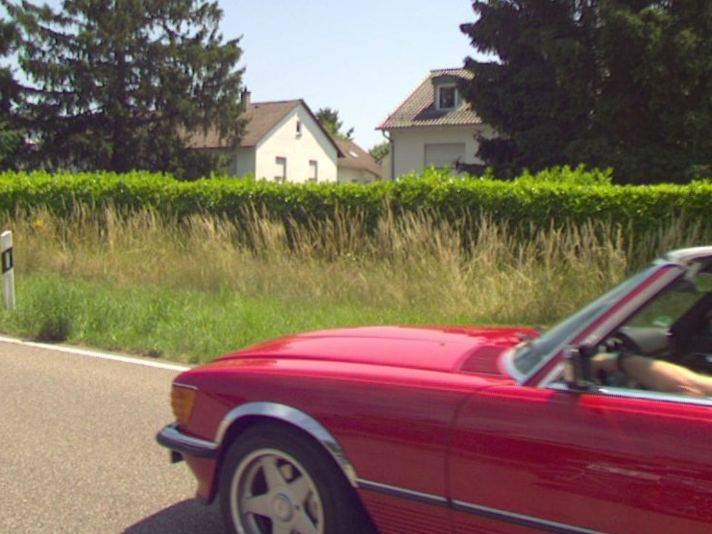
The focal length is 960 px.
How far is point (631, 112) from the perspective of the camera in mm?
26367

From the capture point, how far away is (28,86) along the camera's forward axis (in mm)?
45117

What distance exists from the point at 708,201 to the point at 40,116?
3606cm

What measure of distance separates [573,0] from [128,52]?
28.0m

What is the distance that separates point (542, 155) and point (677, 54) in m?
4.58

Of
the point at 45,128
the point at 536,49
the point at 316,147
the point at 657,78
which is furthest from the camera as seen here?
the point at 316,147

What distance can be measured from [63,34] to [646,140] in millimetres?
31419

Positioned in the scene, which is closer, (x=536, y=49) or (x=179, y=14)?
(x=536, y=49)

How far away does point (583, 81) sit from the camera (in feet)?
79.1

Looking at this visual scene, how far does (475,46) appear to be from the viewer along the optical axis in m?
27.3

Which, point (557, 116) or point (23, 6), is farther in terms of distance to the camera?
point (23, 6)

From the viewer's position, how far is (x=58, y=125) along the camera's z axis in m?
45.0

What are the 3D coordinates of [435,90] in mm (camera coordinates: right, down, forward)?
(4153, -9136, 51491)

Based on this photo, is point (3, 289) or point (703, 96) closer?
point (3, 289)

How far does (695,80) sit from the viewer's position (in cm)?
2326

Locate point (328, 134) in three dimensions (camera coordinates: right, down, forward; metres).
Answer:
(-1.93, -8.66, 64.76)

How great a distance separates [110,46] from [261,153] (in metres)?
15.2

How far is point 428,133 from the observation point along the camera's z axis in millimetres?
50931

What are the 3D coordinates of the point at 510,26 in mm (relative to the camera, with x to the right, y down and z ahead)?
(4105, -6276, 26053)

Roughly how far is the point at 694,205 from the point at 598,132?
304 inches

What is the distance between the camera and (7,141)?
3356 centimetres

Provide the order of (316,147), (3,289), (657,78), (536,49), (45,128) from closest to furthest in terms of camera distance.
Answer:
(3,289) → (657,78) → (536,49) → (45,128) → (316,147)

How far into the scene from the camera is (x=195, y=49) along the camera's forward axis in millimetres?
44464
